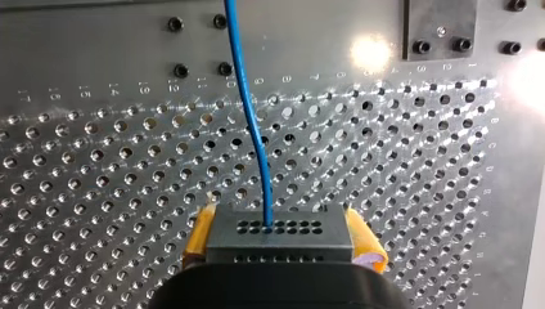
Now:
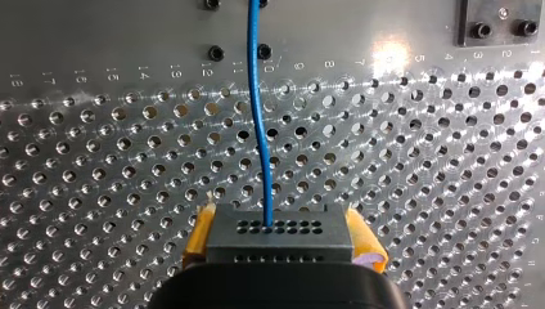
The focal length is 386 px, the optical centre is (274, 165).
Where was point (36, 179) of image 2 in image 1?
[14, 190]
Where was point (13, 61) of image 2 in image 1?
out of view
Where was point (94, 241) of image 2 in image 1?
[72, 246]
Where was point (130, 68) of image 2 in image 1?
[100, 85]
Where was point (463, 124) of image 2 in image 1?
[410, 131]
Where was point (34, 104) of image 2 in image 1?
[10, 121]
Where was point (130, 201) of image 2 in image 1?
[104, 208]
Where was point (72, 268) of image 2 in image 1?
[51, 272]
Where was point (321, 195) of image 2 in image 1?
[285, 197]
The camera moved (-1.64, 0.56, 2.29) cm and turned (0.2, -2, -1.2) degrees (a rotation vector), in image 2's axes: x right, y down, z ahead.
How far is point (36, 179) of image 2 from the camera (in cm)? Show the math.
Match in image 1: (14, 190)
Lens distortion: small
With the camera's turn undone = (14, 190) rotated by (-0.2, 2, 1.2) degrees = (33, 186)
Shift in y = 186 − 179 = 7 px, too small to triangulate
Depth by eye ≈ 26.6 cm
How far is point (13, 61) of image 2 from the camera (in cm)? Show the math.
Match in image 1: out of view, so can't triangulate
Depth by eye ≈ 24.1 cm
